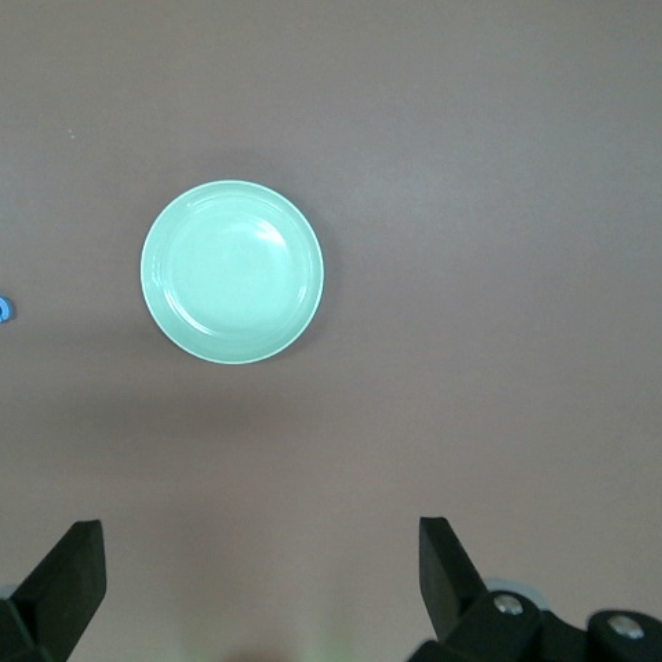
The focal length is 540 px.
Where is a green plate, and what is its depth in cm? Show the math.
Location: (231, 261)
Endpoints: (141, 272), (323, 272)
Size in the image = 323 - 141 = 182 px
Real size ≈ 19.8 cm
Depth = focal length × real size / size in the image = 540 × 19.8 / 182 = 58.7 cm
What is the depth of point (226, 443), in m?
0.633
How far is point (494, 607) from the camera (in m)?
0.103
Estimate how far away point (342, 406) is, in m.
0.624
